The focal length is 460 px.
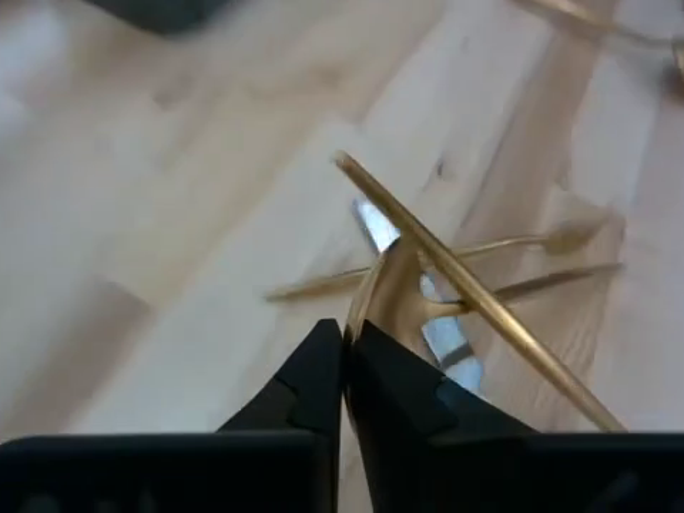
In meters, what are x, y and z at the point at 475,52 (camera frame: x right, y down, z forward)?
(0.092, -0.143, 0.331)

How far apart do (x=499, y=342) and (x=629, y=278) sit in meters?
0.087

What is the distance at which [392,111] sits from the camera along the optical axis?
28.8 cm

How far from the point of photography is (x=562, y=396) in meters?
0.212

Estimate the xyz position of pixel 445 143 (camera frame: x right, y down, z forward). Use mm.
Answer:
(61, -67, 282)

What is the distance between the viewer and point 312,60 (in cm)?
30.2

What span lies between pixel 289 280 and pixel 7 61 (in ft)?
0.732

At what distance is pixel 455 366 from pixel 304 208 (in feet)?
0.351

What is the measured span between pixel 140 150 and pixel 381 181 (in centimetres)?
13.4

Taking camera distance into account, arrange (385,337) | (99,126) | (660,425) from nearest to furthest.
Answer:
(385,337), (660,425), (99,126)

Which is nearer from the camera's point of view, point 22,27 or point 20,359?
point 20,359

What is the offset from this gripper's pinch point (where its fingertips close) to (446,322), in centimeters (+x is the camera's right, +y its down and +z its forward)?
(4.8, 1.1, 11.2)

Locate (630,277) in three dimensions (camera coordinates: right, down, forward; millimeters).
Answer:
(150, 11, 252)

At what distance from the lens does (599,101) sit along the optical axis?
0.323 metres

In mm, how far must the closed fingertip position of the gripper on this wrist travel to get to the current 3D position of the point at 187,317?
116

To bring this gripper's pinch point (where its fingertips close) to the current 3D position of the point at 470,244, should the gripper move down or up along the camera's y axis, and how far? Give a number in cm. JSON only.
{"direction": "up", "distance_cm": 2.6}

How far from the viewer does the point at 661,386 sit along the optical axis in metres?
0.223

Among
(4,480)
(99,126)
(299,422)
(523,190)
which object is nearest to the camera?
(4,480)

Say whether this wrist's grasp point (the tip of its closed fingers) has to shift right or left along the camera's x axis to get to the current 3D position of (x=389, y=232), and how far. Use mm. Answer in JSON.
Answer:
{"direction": "right", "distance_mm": 24}

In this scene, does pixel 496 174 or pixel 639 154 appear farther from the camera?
pixel 639 154

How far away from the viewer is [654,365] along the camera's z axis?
0.749 ft

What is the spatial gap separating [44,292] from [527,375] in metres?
0.221

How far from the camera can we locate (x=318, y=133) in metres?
0.270

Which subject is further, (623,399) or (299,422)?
(623,399)

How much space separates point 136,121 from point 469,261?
199mm

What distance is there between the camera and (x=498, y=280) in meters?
0.238

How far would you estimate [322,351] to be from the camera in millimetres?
86
